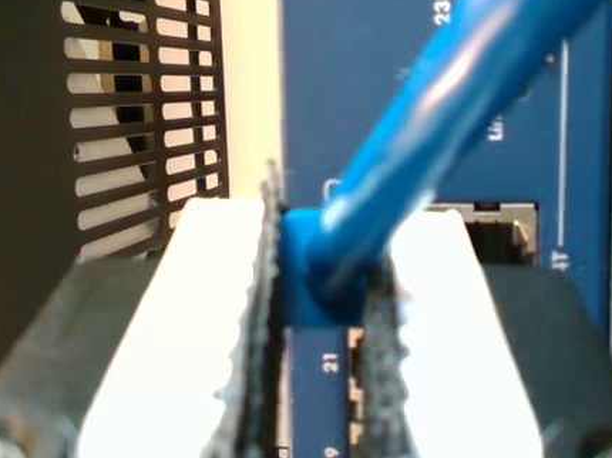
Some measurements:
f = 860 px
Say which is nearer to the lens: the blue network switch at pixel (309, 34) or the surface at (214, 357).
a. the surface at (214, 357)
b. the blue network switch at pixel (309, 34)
a
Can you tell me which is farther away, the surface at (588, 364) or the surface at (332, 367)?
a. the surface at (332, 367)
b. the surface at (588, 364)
a
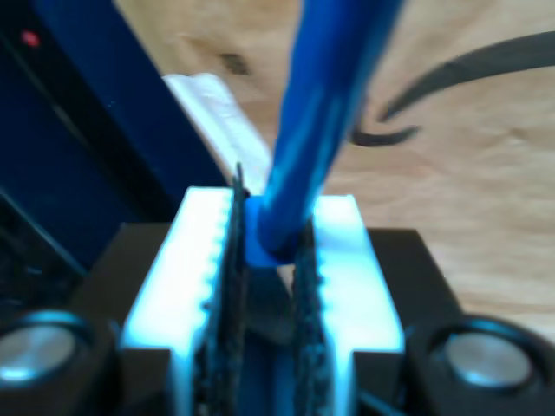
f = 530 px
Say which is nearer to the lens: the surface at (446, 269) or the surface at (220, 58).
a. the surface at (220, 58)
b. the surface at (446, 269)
a
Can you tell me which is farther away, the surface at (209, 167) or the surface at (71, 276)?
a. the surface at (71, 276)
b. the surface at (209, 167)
b
